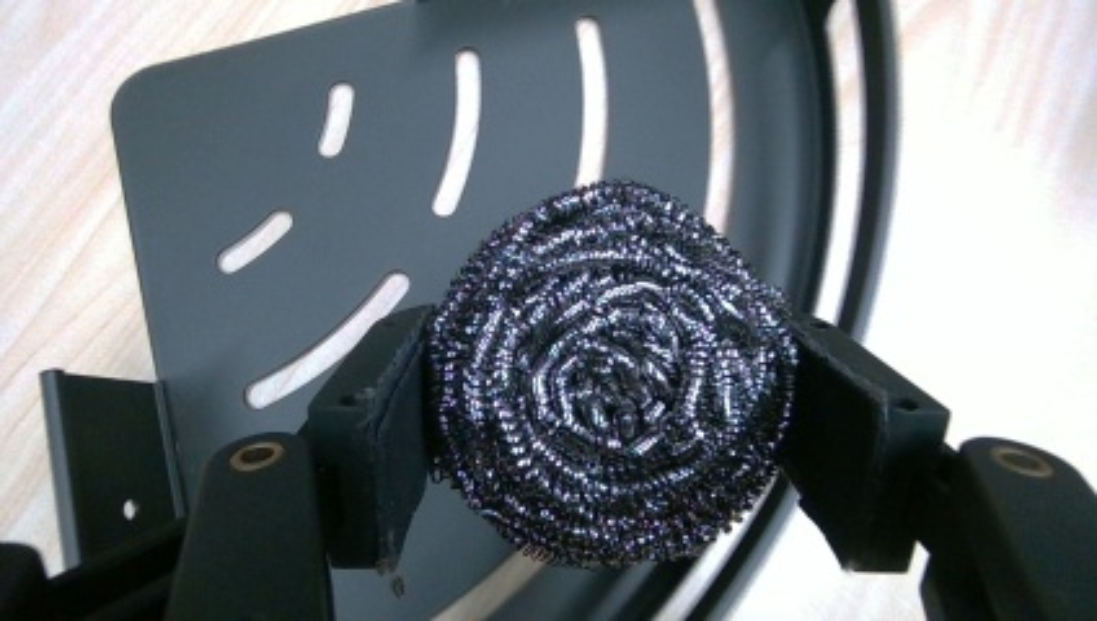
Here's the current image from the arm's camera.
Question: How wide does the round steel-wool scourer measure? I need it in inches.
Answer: 2.2

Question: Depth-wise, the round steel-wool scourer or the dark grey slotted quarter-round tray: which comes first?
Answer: round steel-wool scourer

